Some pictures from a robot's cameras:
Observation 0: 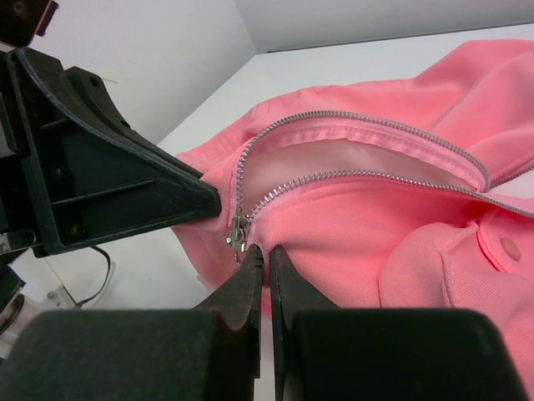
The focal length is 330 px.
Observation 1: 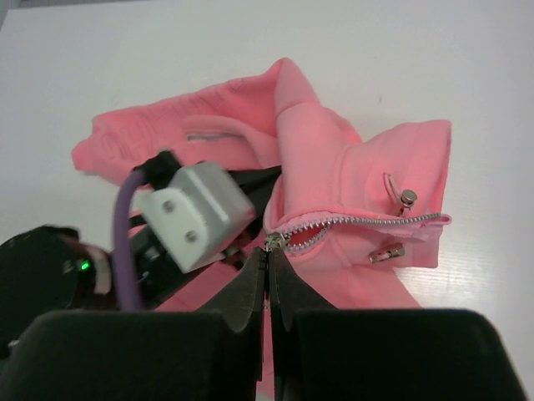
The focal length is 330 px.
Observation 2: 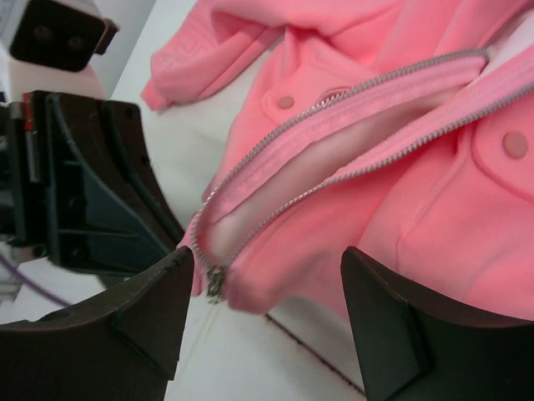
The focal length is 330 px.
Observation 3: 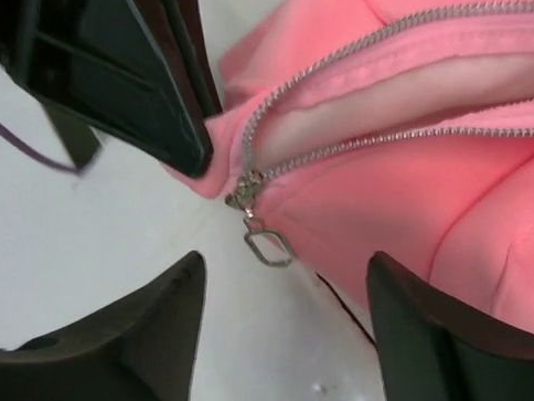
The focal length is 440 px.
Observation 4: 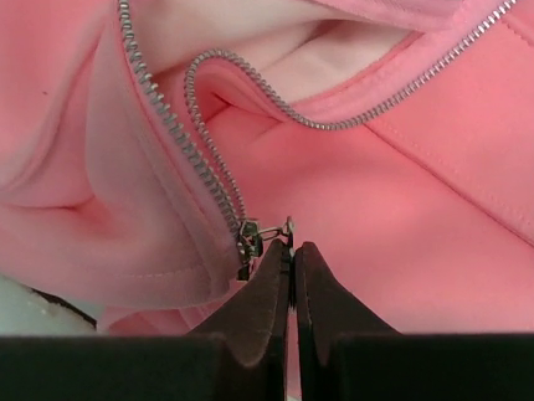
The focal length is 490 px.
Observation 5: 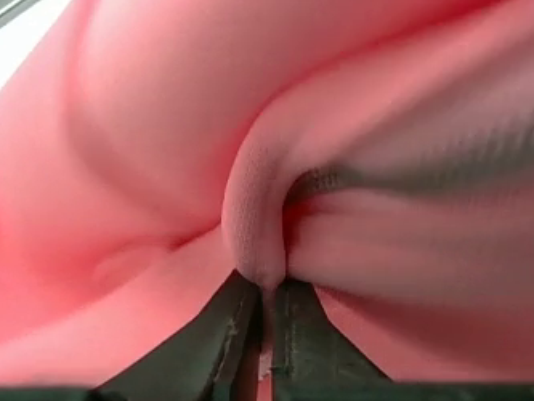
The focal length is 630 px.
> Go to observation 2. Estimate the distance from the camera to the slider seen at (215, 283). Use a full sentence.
The distance between the lens and the slider seen at (215, 283) is 0.167 m.
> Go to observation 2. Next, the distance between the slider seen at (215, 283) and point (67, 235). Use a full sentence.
The estimated distance from point (67, 235) to the slider seen at (215, 283) is 0.088 m.
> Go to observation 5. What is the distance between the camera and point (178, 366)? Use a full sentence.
Relative to the camera, point (178, 366) sits at a depth of 0.089 m.
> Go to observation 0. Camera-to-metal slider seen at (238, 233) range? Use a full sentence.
The range from the camera to the metal slider seen at (238, 233) is 0.159 m.
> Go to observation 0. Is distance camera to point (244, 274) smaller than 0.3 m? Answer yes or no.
yes
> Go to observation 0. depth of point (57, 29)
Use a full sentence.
From where the picture was taken, point (57, 29) is about 0.630 m away.
